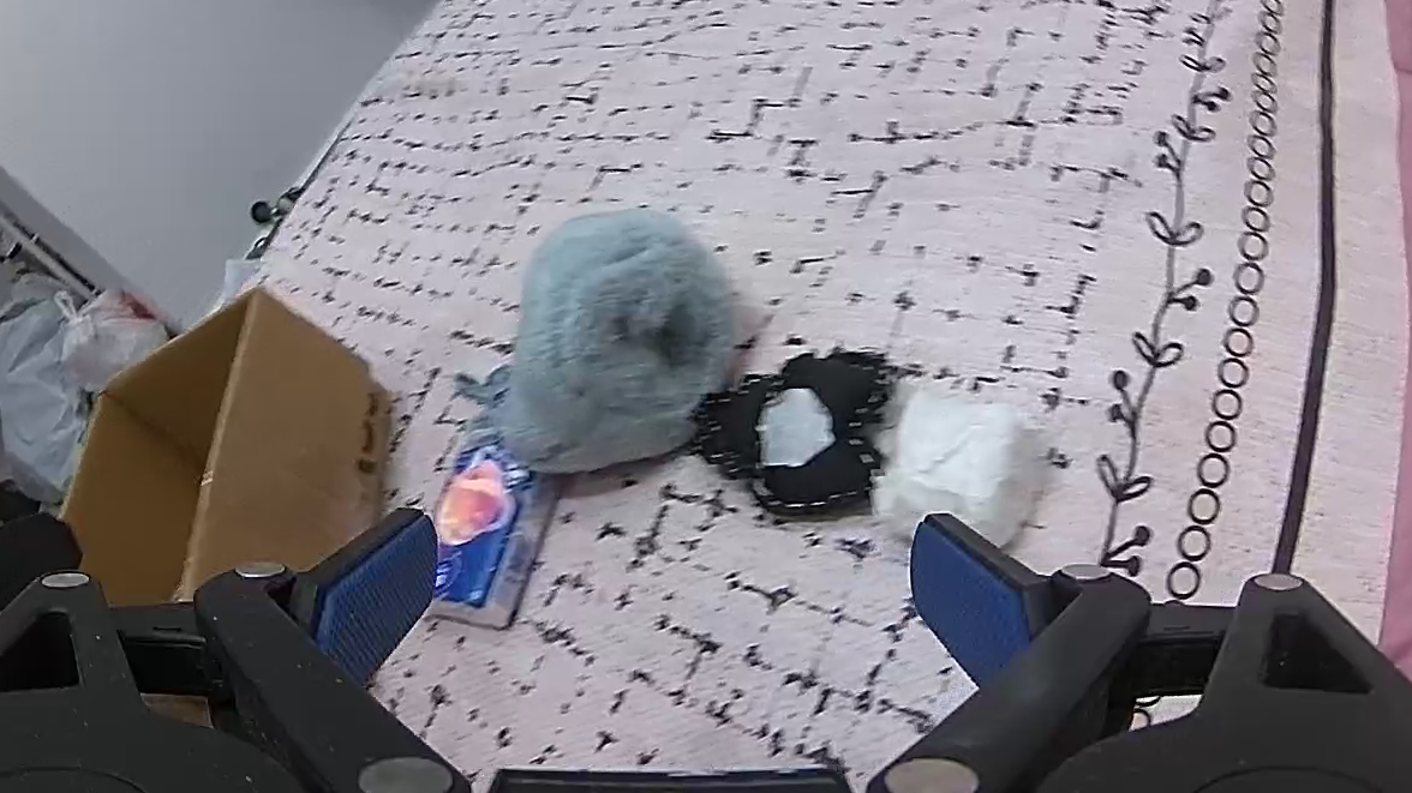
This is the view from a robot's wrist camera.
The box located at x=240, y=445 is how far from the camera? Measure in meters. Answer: 0.33m
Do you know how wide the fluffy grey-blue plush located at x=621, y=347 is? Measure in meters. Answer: 0.07m
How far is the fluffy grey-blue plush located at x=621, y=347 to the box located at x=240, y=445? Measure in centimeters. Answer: 17cm
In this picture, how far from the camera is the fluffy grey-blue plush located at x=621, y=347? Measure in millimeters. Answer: 296mm
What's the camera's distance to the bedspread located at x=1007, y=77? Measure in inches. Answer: 13in
